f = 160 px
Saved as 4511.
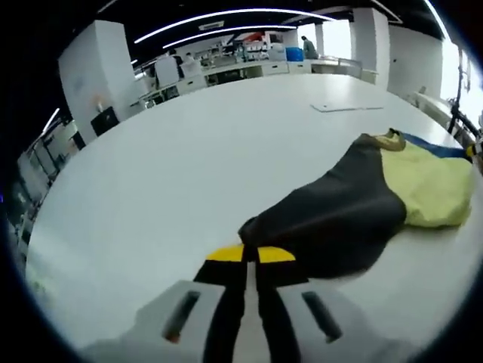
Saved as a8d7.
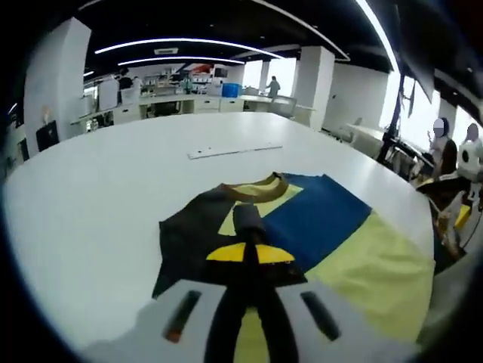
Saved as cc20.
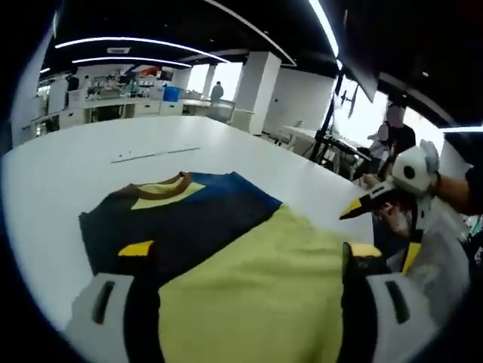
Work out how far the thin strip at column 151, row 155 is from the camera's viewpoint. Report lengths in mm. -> Somewhere near 381 mm.
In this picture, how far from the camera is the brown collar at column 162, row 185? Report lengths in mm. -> About 270 mm from the camera.
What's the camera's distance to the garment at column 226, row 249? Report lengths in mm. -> 195 mm.
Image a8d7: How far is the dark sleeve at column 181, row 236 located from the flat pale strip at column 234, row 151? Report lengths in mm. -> Around 294 mm.
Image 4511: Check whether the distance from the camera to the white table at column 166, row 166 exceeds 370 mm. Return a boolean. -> False
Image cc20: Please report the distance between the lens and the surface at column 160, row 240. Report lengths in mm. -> Close to 174 mm.
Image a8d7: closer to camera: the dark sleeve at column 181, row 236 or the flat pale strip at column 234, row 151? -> The dark sleeve is the nearer one.
